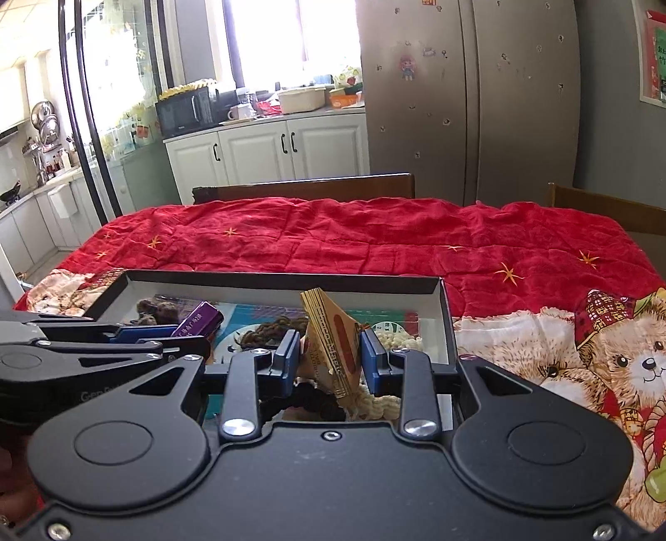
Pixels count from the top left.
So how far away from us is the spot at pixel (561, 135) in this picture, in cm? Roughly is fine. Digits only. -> 92
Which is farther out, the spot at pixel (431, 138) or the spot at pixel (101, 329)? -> spot at pixel (431, 138)
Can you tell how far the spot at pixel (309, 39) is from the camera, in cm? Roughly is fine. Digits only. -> 166
